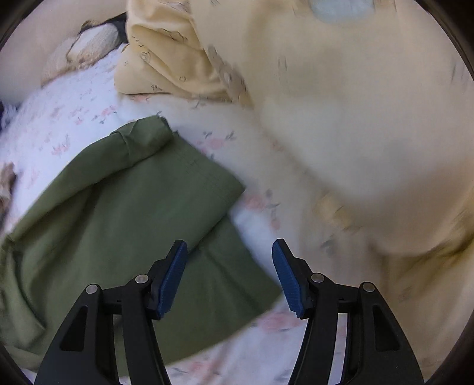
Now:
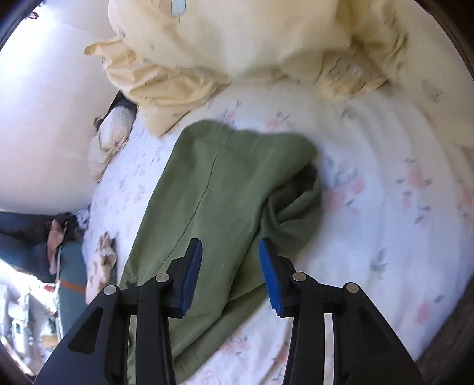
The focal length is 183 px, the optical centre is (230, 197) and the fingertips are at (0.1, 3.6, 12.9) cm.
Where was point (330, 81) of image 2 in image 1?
[339, 205]
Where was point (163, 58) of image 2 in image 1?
[208, 24]
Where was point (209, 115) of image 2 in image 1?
[190, 121]
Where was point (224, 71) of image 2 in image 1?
[254, 101]
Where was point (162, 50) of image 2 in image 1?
[224, 18]
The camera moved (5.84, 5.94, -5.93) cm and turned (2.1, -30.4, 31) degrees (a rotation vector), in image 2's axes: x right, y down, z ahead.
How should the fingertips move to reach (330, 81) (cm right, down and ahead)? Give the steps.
In image 1: (339, 205)
Lens distortion: noticeable, but triangulation still works here
Corrected for the turn = (339, 205) rotated by (-2.1, 30.4, -31) degrees = (530, 82)
Shift in x = 530 - 330 = 200 px
Pixels from centre = 530 - 230 = 300 px
Depth = (focal length × move right - pixels from centre × move ahead) / shift = (183 × 5.84 - 300 × (-5.93)) / 200 = (1068.72 - (-1779)) / 200 = 2847.72 / 200 = 14.2 cm
Right of the camera ≈ 10.5 cm
Down from the camera ≈ -12.2 cm
Offset = (right, down, depth) - fingertips = (10.5, -12.2, 14.2) - (0.1, 3.6, 12.9) = (10.4, -15.8, 1.3) cm
Is that point where the fingertips would close? no
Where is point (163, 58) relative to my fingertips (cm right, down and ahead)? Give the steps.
In image 1: (208, 24)
Lens distortion: noticeable, but triangulation still works here
Corrected for the turn = (208, 24) rotated by (-2.1, 30.4, -31) degrees = (221, 52)
Shift in x = 221 - 163 = 58 px
Pixels from centre = 221 - 230 = -9 px
Depth = (focal length × move right - pixels from centre × move ahead) / shift = (183 × 5.84 - (-9) × (-5.93)) / 58 = (1068.72 - 53.37) / 58 = 1015.35 / 58 = 17.5 cm
Right of the camera ≈ -8.8 cm
Down from the camera ≈ -18.1 cm
Offset = (right, down, depth) - fingertips = (-8.8, -18.1, 17.5) - (0.1, 3.6, 12.9) = (-8.9, -21.7, 4.6) cm
Is that point where the fingertips would close? no
